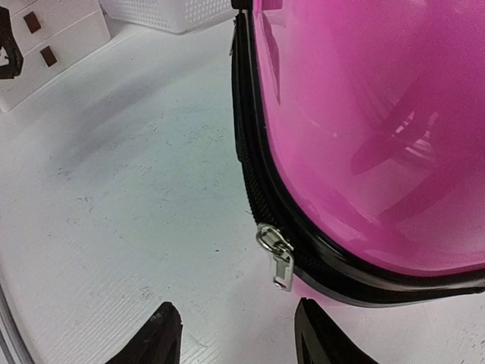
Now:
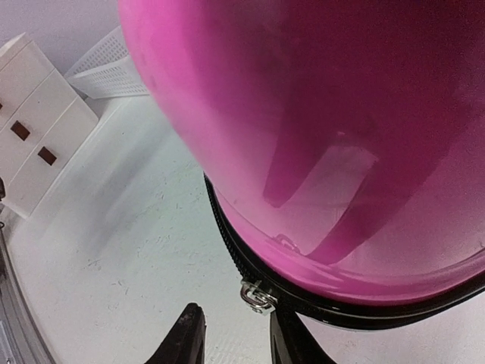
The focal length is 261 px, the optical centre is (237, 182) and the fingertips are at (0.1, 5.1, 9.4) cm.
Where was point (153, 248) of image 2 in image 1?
[131, 174]
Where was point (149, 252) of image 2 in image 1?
[126, 177]
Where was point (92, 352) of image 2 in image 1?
[38, 262]
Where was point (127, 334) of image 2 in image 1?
[80, 252]
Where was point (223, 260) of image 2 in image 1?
[199, 205]
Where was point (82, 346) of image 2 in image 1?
[28, 253]
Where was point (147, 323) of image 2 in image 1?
[104, 246]
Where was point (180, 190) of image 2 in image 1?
[175, 129]
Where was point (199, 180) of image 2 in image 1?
[196, 126]
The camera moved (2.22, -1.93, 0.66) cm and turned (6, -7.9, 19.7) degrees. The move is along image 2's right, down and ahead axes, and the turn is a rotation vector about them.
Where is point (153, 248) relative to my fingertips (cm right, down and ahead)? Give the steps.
In image 1: (131, 174)
Lens distortion: small
Without the rotation = (131, 174) rotated by (-6, 7.9, -19.7) degrees = (177, 230)
Disparity in x = 177 - 153 = 24 px
Pixels from centre = 177 - 237 = -60 px
Depth = (focal length * move right - pixels from centre * move ahead) / disparity = (261 * 2.22 - (-60) * 0.66) / 24 = (579.42 - (-39.6)) / 24 = 619.02 / 24 = 25.8 cm
Right of the camera: about -8.8 cm
Down from the camera: about 6.8 cm
Offset = (right, down, depth) - fingertips = (-8.8, 6.8, 25.8) - (0.1, 5.1, 9.4) = (-8.9, 1.7, 16.4) cm
Between the fingers? no
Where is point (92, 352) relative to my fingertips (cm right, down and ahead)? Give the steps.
In image 1: (38, 262)
Lens distortion: significant, but it mostly cancels in the depth
Without the rotation = (38, 262) rotated by (-6, 7.9, -19.7) degrees = (122, 340)
Disparity in x = 122 - 92 = 30 px
Pixels from centre = 122 - 237 = -115 px
Depth = (focal length * move right - pixels from centre * move ahead) / disparity = (261 * 2.22 - (-115) * 0.66) / 30 = (579.42 - (-75.9)) / 30 = 655.32 / 30 = 21.8 cm
Right of the camera: about -16.2 cm
Down from the camera: about 18.9 cm
Offset = (right, down, depth) - fingertips = (-16.2, 18.9, 21.8) - (0.1, 5.1, 9.4) = (-16.3, 13.8, 12.4) cm
Between the fingers? no
